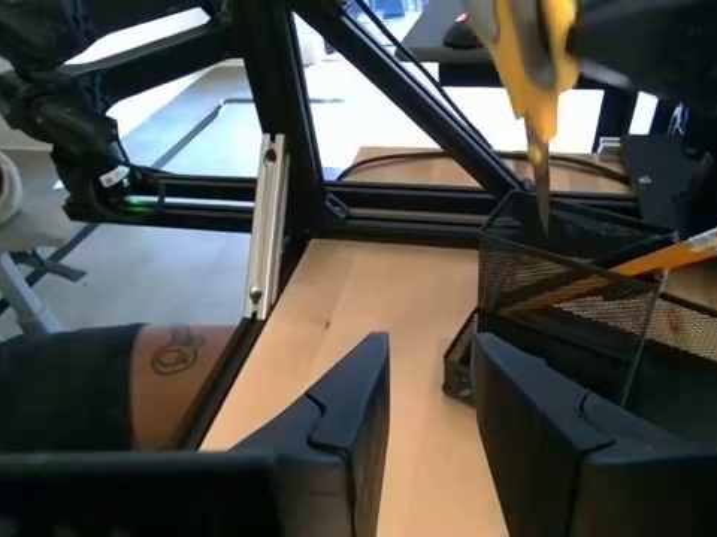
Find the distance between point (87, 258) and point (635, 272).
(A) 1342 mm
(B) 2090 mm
B
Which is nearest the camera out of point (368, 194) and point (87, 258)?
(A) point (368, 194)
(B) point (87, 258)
A
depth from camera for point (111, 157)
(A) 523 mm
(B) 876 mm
A
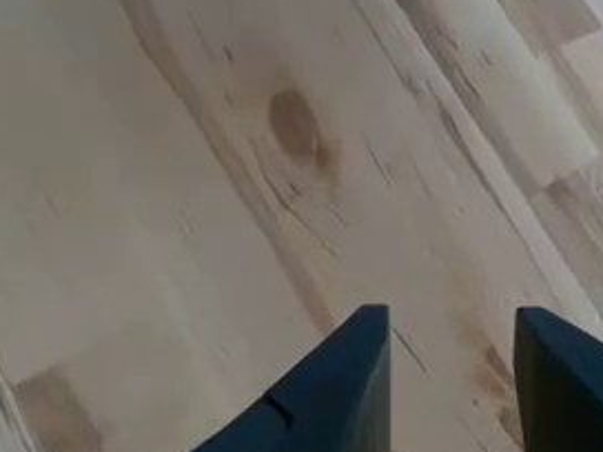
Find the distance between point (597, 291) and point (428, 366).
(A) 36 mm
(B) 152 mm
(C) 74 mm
C
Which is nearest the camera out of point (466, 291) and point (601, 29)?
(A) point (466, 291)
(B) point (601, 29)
A
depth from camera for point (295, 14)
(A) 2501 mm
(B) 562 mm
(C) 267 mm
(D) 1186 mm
C
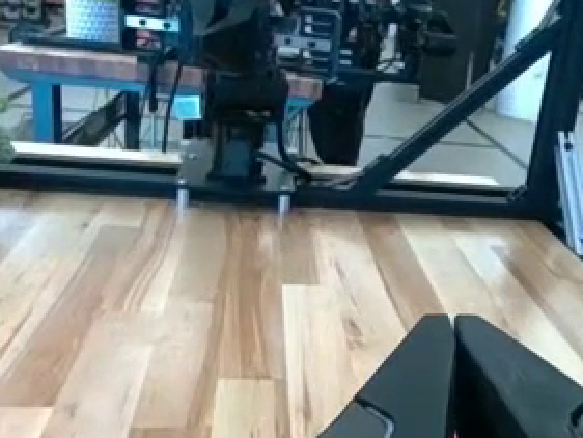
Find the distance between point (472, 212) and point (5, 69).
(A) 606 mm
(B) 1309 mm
B
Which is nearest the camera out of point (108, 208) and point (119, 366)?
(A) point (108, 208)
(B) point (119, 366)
B
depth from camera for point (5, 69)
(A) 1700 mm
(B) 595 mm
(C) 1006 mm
A
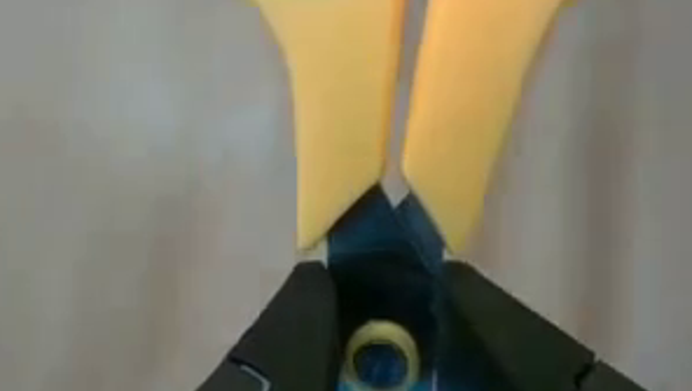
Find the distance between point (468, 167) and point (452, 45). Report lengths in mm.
16 mm
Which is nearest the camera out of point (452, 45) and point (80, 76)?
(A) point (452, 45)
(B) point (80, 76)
A
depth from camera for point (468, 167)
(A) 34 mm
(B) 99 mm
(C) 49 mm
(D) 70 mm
B
